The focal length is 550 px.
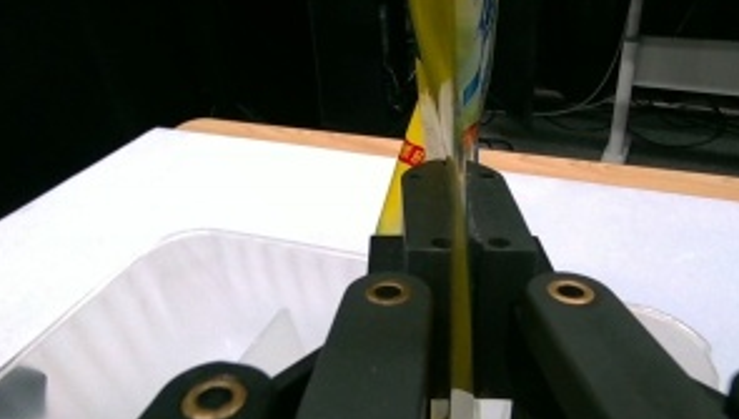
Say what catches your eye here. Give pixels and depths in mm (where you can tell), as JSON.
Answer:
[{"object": "pouch", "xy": [449, 74]}, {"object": "container", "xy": [181, 309], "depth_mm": 262}]

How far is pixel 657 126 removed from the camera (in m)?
1.766

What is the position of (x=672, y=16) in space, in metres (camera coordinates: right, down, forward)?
(0.865, -0.549, 1.474)

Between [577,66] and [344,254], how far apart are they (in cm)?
174.9

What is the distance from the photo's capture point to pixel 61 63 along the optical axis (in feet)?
4.089

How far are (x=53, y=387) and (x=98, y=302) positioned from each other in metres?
0.036

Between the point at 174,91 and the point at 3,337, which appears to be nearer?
the point at 3,337

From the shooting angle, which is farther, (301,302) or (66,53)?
(66,53)

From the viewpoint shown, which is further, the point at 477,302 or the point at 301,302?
the point at 301,302

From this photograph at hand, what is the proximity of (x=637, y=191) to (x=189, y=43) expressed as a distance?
135.9cm

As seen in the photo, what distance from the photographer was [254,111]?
161.7 centimetres

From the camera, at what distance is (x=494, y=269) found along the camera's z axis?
0.257ft

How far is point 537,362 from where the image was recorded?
0.067m

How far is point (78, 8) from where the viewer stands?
1243mm

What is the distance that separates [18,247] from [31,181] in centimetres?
95.9

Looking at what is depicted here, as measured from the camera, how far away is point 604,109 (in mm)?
1820

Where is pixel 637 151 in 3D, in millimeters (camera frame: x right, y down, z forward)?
(847, -182, 1661)

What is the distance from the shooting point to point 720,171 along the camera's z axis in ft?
5.009
